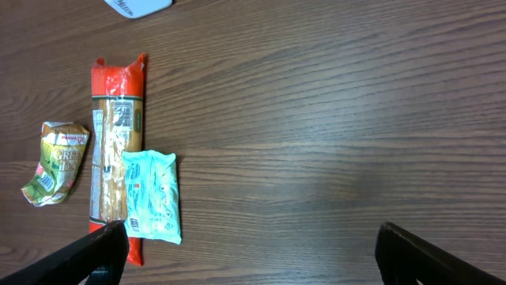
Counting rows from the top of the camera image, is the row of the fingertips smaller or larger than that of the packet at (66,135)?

larger

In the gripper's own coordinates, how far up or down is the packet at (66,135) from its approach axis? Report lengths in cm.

8.3 cm down

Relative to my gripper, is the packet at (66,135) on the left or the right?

left

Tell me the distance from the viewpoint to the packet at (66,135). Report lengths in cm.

39.1 cm

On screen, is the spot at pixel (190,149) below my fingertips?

no

